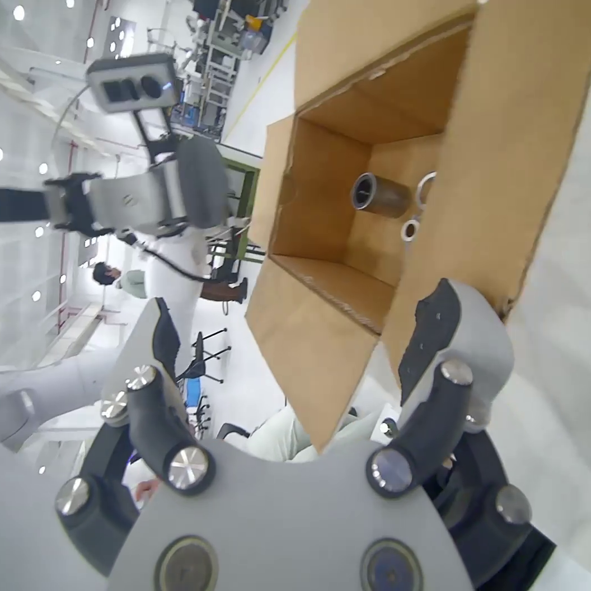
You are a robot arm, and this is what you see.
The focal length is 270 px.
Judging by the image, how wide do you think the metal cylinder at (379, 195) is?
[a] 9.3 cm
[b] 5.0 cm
b
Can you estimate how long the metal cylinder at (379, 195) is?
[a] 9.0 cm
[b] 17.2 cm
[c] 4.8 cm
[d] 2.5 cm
a
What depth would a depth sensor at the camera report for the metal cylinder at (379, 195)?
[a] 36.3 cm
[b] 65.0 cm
a
